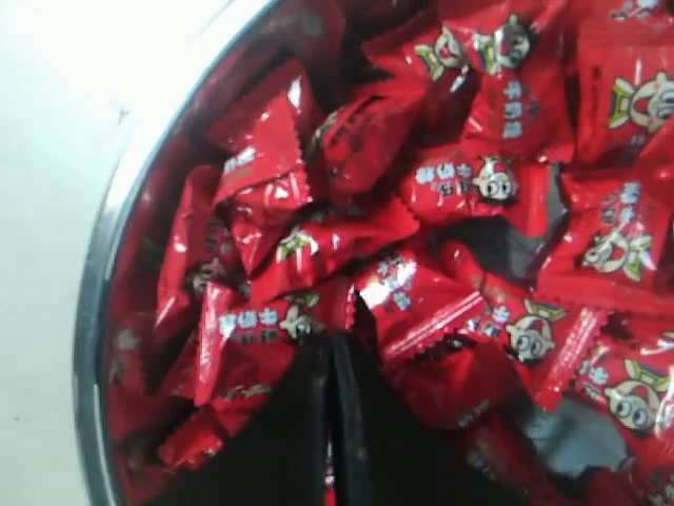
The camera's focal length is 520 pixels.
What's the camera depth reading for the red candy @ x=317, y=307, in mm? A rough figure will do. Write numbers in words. one hundred twenty-nine millimetres
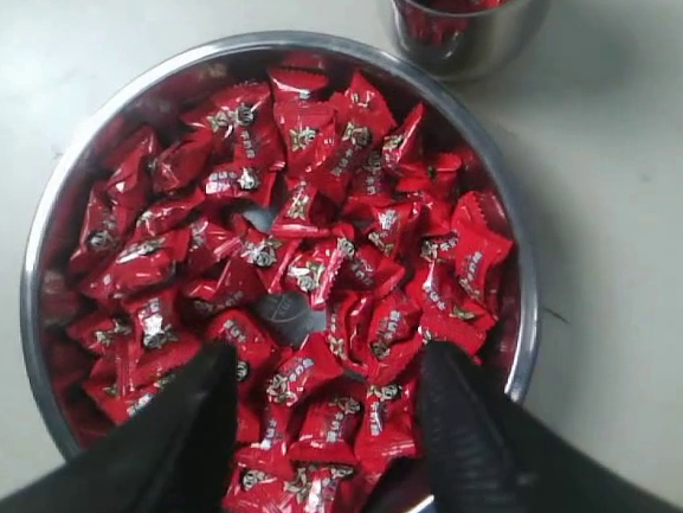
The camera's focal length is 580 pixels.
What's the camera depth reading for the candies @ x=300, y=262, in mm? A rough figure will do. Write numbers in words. two hundred seventy millimetres
